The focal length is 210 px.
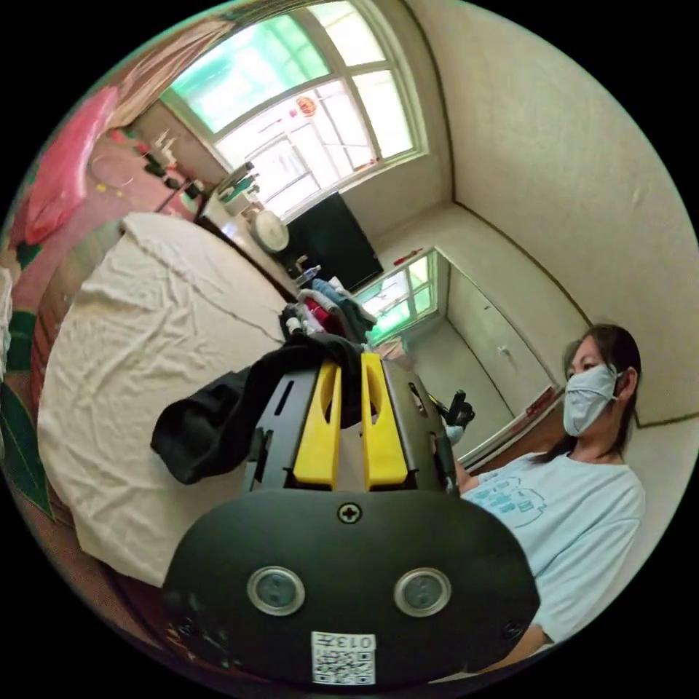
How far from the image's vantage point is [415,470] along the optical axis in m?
0.063

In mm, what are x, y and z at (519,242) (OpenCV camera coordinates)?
(1816, -1228, 1591)

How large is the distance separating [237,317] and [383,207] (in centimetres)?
198.8

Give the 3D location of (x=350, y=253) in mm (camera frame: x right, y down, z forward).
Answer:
(-19, -967, 1816)

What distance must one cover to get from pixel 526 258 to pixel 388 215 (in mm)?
1596

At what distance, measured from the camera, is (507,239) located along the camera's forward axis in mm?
1710

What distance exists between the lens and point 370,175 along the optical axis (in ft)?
4.946

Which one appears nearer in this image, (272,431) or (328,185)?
(272,431)

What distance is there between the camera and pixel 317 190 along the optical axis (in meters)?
1.559

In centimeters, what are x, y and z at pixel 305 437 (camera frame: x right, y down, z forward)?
(-1.8, 3.1, 7.3)

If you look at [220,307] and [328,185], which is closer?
[220,307]

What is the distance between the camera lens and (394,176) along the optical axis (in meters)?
1.555

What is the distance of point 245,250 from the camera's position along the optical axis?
101.1 centimetres

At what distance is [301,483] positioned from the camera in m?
0.060

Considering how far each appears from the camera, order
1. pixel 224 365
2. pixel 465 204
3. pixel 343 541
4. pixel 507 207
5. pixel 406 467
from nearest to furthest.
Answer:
1. pixel 343 541
2. pixel 406 467
3. pixel 224 365
4. pixel 507 207
5. pixel 465 204

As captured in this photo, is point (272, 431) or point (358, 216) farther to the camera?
point (358, 216)

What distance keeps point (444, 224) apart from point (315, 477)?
9.039 feet

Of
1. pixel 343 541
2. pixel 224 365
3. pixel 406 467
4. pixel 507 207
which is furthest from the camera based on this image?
pixel 507 207

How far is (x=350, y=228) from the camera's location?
65.19 inches

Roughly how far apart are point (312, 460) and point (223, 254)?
1091 mm

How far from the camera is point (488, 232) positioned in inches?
71.44

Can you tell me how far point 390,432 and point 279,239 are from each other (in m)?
1.782

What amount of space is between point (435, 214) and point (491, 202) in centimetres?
71.7
